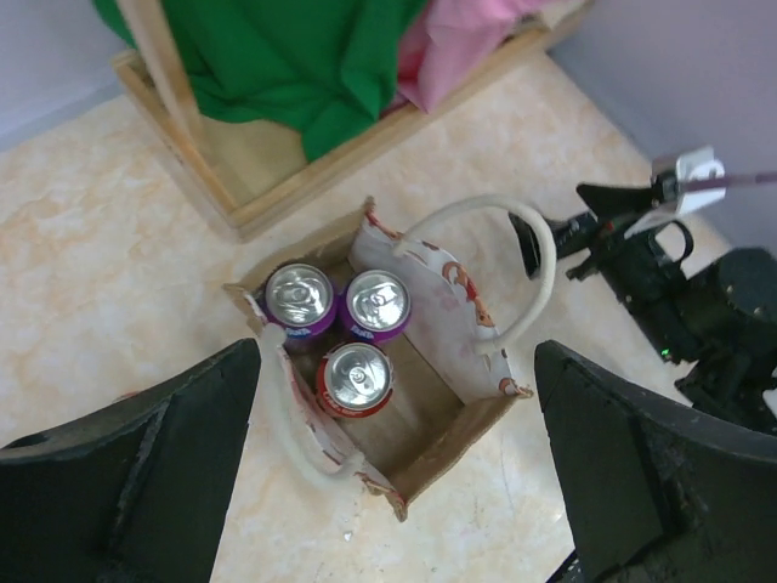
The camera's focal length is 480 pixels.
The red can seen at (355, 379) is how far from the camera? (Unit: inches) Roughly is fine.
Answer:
15 inches.
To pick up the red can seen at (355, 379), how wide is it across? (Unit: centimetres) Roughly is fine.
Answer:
6 centimetres.
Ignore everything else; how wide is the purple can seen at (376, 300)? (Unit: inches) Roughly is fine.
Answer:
2 inches.
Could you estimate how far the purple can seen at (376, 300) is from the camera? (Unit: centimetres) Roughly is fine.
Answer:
41 centimetres.
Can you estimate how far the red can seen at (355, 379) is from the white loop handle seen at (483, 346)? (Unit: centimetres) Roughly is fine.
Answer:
11 centimetres.
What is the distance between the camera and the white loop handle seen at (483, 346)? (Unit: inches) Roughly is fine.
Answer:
15 inches.
